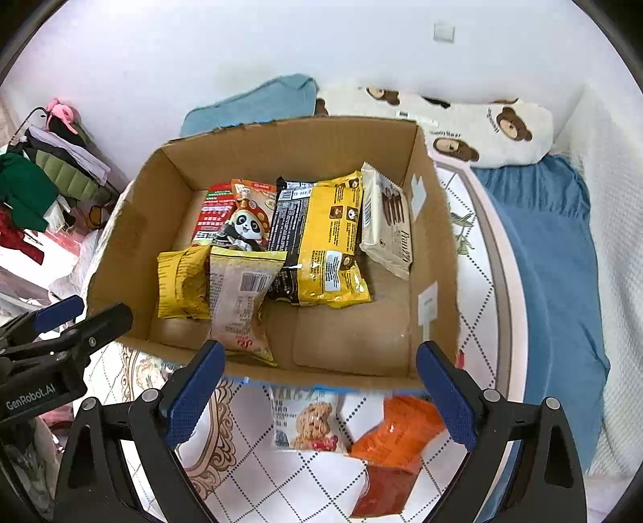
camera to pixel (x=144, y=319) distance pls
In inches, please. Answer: 9.8 inches
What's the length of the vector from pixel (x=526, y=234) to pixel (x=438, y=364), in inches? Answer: 31.0 inches
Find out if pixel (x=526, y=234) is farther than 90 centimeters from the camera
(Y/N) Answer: N
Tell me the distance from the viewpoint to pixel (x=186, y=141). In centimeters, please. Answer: 24.5 centimeters
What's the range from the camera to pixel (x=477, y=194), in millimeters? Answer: 308 millimeters
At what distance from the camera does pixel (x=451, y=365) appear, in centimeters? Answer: 8.4 centimeters
